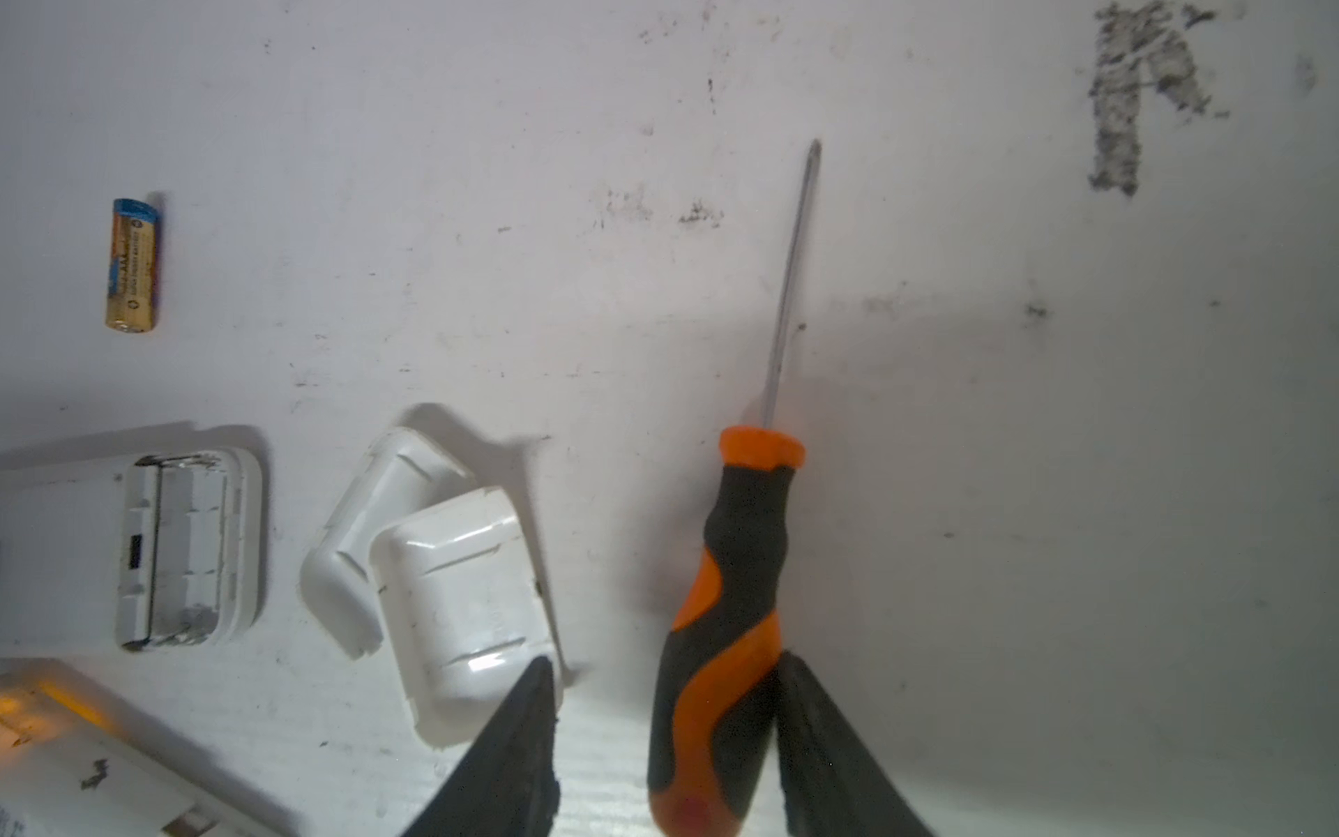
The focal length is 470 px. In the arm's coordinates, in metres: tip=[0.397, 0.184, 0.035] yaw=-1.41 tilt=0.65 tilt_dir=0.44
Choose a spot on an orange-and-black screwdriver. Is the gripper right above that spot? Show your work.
Orange-and-black screwdriver: pixel (747, 552)
Spot straight below the gripper: (664, 675)
Gap right in the picture ~ 0.017 m
Gap up in the picture ~ 0.023 m
Picture right, in the arm's axes = (cos(yaw), sin(yaw)) = (cos(-1.41), sin(-1.41)) = (0.160, -0.987)
Picture up, in the arm's axes = (-sin(yaw), cos(yaw)) = (0.987, 0.160)
Move = gap right * picture right + gap up * picture up = 0.017 * (0.160, -0.987) + 0.023 * (0.987, 0.160) = (0.025, -0.013) m
Target = tip + move = (0.397, 0.184) + (0.025, -0.013) = (0.422, 0.171) m
Length of the move = sqrt(0.025**2 + (-0.013)**2) = 0.028 m
Lined up (within 0.02 m)? 0.028 >= 0.02, so no
